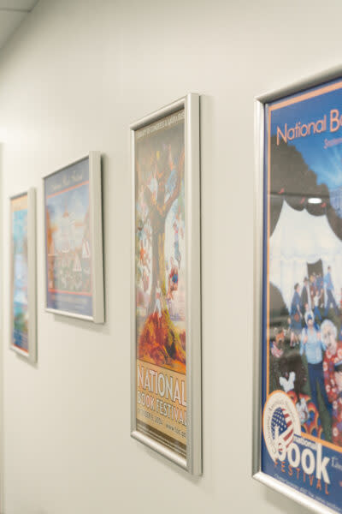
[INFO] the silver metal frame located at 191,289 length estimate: 0.97 m
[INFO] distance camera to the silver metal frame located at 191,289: 2.13 m
